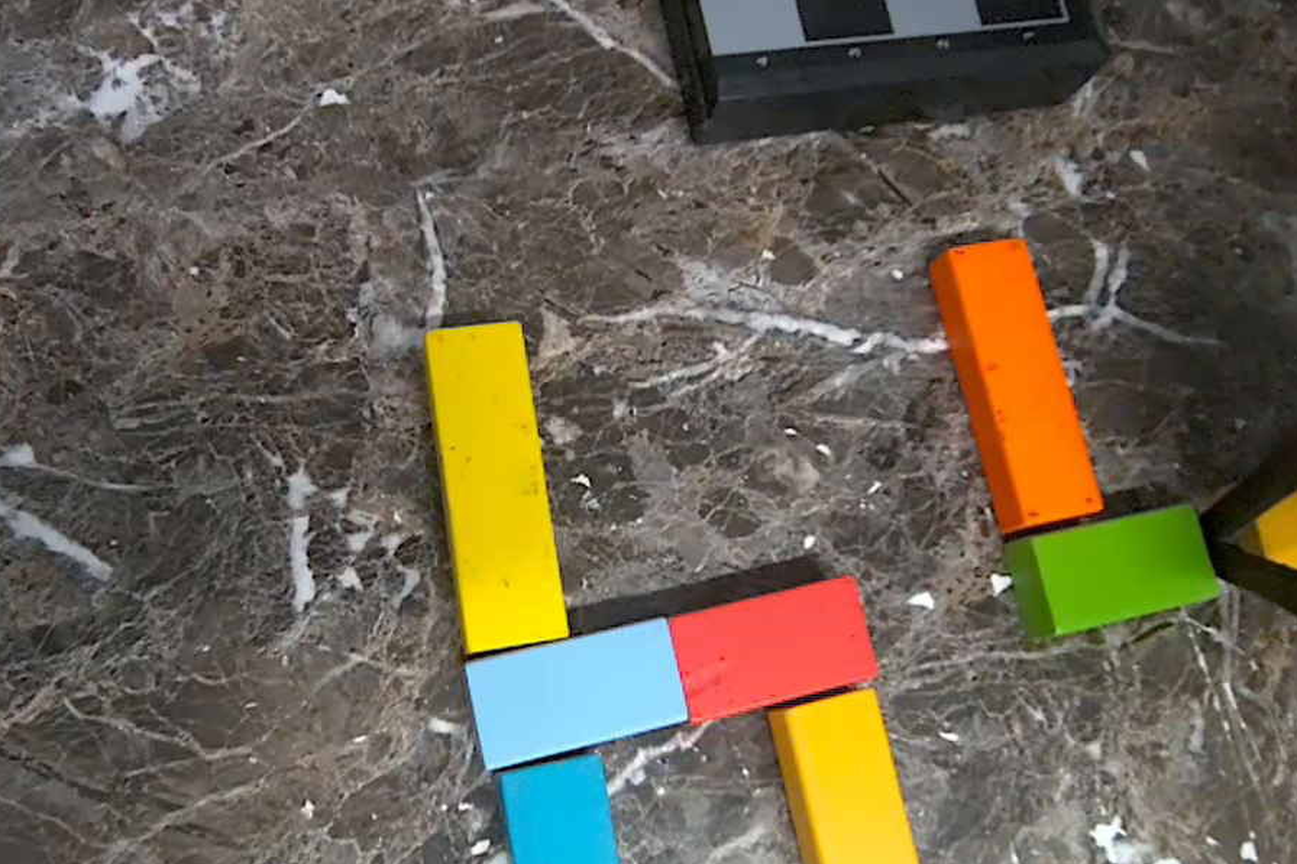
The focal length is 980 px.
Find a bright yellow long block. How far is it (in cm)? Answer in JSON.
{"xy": [482, 401], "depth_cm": 28.8}
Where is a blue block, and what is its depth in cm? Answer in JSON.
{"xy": [559, 812], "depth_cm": 26.9}
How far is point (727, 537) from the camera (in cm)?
30.6
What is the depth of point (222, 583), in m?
0.28
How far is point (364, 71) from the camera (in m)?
0.32
